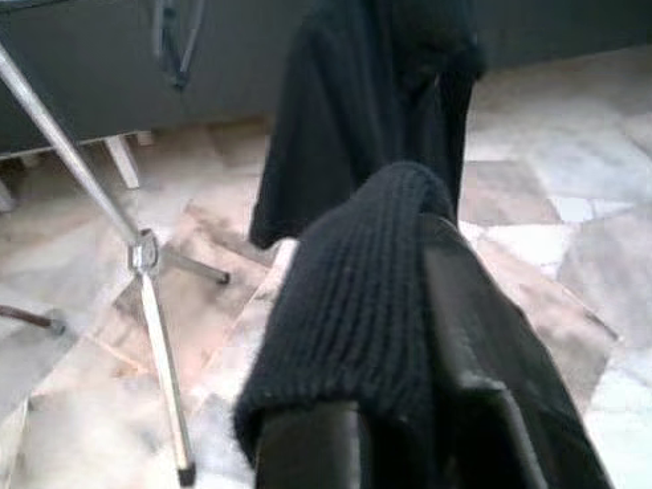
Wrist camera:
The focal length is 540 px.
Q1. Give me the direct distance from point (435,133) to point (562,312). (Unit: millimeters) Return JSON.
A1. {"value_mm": 593}

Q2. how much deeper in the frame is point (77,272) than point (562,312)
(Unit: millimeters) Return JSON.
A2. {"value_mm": 294}

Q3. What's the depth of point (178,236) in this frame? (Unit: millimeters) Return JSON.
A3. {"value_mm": 1315}

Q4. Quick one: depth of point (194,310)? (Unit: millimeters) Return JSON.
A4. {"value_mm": 1111}

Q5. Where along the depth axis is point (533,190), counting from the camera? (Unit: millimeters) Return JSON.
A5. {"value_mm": 1239}

